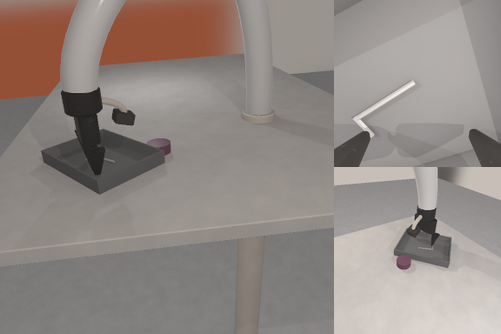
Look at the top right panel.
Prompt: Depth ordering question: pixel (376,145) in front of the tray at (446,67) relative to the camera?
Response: no

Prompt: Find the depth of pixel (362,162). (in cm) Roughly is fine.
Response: 12 centimetres

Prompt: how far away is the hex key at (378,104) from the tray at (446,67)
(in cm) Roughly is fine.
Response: 7 centimetres

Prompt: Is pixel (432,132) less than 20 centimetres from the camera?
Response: yes

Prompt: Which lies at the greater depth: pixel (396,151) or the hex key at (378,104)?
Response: pixel (396,151)

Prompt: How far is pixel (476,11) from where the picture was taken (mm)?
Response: 75 millimetres

